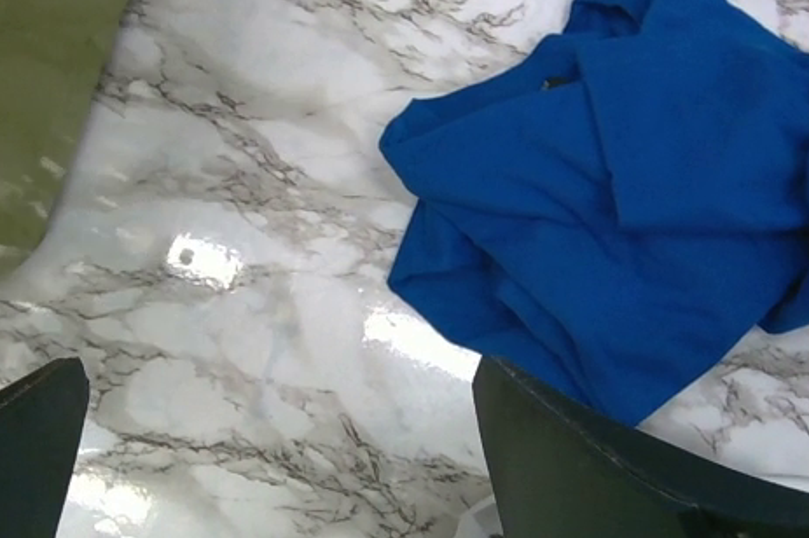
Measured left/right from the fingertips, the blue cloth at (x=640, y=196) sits sixteen centimetres to the right.
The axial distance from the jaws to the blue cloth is fifteen centimetres.
